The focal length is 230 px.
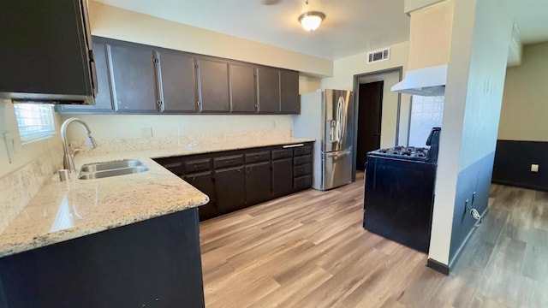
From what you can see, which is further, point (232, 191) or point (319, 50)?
point (319, 50)

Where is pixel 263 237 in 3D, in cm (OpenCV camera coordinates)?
(-12, 91, 247)

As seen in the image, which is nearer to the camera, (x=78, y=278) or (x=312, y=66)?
(x=78, y=278)

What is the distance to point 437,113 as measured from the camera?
9.73ft

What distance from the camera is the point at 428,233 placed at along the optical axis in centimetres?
210

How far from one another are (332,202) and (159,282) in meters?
2.82

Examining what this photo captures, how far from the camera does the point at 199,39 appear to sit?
2934 mm

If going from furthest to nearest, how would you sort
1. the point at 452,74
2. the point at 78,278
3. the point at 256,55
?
the point at 256,55
the point at 452,74
the point at 78,278

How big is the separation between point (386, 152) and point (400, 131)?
59.5 inches

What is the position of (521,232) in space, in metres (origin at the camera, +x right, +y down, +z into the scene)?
(2.71, 0.86, 2.48)

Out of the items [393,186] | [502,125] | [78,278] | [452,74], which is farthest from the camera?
[502,125]

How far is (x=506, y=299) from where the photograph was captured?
159cm

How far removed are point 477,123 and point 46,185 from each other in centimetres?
331

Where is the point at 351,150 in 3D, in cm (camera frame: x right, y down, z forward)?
(147, -7, 432)

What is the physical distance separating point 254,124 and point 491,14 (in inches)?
119

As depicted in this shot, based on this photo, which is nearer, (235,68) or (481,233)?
(481,233)

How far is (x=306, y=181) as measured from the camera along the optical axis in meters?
4.05

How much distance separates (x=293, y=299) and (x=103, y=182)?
1496 millimetres

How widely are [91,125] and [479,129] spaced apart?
405cm

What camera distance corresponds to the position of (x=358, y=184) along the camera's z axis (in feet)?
14.3

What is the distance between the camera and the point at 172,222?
1011mm

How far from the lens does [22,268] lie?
0.74m

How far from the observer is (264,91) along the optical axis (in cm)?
362
